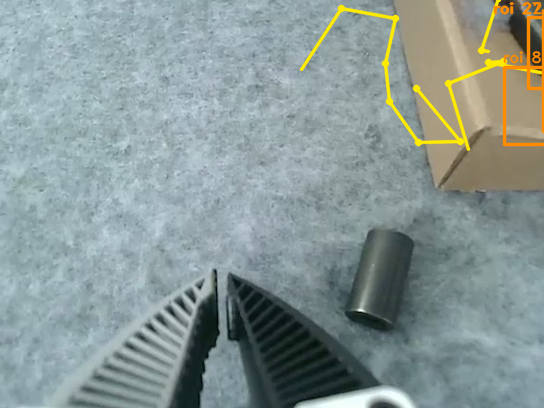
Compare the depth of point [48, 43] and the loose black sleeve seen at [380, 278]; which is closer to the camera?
the loose black sleeve seen at [380, 278]
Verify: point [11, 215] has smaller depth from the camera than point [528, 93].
yes
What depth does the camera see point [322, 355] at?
91 millimetres
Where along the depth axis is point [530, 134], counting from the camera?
156 millimetres
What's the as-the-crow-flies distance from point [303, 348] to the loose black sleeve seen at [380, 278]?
69 millimetres
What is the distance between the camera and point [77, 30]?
216 millimetres
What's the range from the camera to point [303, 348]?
92 millimetres
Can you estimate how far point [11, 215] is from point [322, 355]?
147 millimetres
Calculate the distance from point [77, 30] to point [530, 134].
209 millimetres
